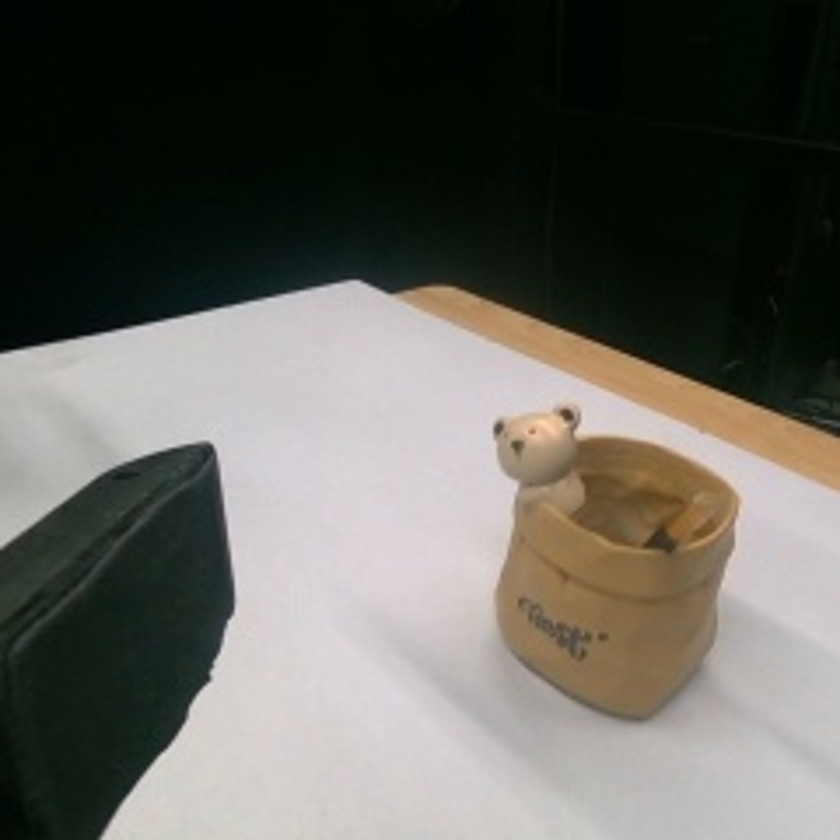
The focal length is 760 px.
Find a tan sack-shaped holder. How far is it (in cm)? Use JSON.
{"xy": [607, 603], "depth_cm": 25.0}
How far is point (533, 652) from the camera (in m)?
0.282
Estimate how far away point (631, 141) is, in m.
1.393
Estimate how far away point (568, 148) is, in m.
1.562
